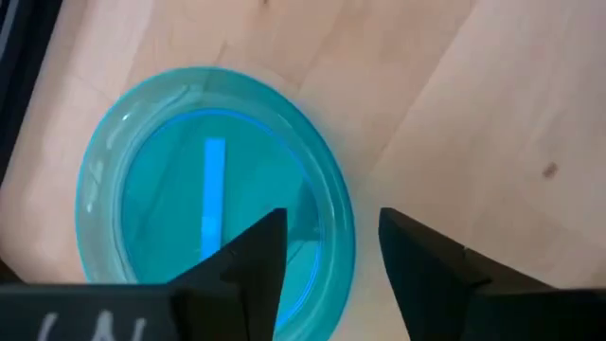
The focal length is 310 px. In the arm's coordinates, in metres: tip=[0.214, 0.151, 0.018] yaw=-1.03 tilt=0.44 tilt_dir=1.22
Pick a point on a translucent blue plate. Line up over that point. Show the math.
Translucent blue plate: at (213, 189)
Going straight down, the gripper lands at: (346, 215)
Gap right in the image ≈ -0.065 m
Gap up in the image ≈ 0.010 m
Image right, in the arm's axes = (cos(yaw), sin(yaw)) = (cos(-1.03), sin(-1.03)) = (0.515, -0.857)
Image up, in the arm's axes = (-sin(yaw), cos(yaw)) = (0.857, 0.515)
Move = gap right × image right + gap up × image up = -0.065 × (0.515, -0.857) + 0.010 × (0.857, 0.515) = (-0.025, 0.061) m
Goal = tip + move = (0.214, 0.151) + (-0.025, 0.061) = (0.189, 0.212) m
Distance to move = √((-0.025)² + 0.061²) = 0.066 m
Lined up before the move (within 0.02 m)? 0.066 ≥ 0.02, so no
